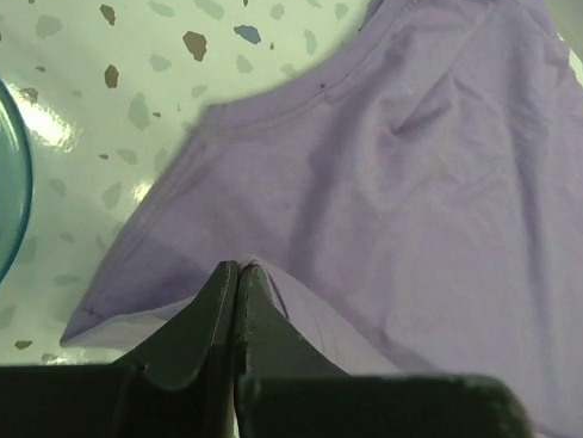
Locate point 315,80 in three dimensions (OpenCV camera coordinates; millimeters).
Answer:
(17, -100, 332)

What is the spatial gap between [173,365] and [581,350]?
51.3 centimetres

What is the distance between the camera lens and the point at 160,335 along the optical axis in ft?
0.291

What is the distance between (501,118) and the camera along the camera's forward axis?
416 mm

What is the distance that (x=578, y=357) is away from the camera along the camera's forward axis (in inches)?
18.62

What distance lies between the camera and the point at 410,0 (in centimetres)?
36.1

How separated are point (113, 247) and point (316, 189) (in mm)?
145

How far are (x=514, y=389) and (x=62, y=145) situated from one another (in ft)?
1.394

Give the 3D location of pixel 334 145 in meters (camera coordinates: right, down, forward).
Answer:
(0.031, -0.054, 0.342)

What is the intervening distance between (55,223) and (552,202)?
1.400ft

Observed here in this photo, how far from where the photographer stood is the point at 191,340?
0.086 metres

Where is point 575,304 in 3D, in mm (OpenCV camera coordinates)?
(276, 83, 469)

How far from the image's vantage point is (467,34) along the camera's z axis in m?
0.393

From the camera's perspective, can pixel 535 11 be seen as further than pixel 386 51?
Yes

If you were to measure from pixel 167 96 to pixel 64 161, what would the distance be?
74 mm

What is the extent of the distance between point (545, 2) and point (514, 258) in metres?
0.240

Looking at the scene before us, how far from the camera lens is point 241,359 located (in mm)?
79

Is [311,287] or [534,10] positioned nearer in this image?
[311,287]

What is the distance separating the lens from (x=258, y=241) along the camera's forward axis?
0.319 m

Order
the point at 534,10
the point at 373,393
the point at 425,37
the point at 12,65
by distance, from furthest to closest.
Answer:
the point at 534,10 > the point at 425,37 > the point at 12,65 > the point at 373,393

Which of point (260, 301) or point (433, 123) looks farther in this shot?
point (433, 123)

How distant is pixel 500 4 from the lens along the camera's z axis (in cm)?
40.6

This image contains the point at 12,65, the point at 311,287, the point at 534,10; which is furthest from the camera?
the point at 534,10
